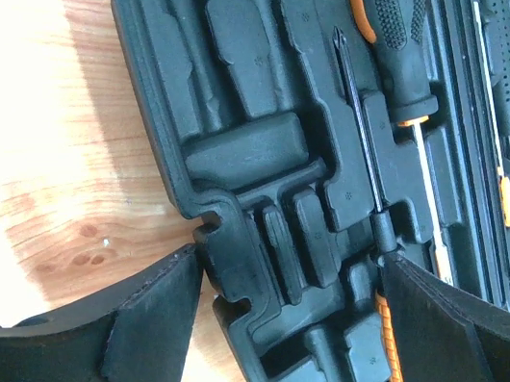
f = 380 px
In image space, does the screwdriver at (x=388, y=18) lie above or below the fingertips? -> above
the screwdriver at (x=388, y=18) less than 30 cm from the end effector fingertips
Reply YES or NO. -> YES
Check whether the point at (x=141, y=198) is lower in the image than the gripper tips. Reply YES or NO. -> NO
